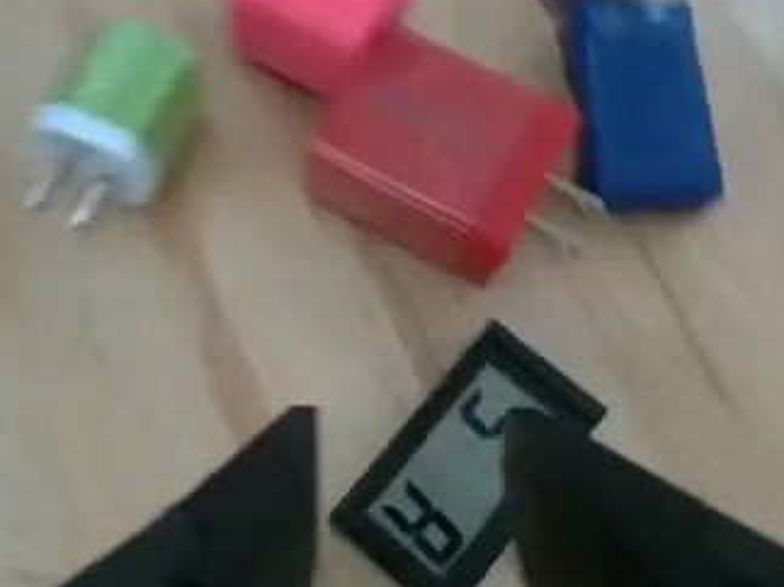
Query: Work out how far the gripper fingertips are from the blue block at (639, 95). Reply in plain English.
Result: Estimated at 15.4cm.
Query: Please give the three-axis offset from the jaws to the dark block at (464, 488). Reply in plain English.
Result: About 2.0cm to the right, 5.1cm down and 6.3cm forward.
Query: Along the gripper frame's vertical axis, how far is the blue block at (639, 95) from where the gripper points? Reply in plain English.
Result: For the arm to point straight at the blue block at (639, 95), its up/down shift in the gripper's frame is 3.3cm up.
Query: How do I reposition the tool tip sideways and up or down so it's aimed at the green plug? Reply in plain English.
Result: 6.5cm to the left and 3.3cm up should do it.
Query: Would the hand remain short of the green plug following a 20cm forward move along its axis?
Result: no
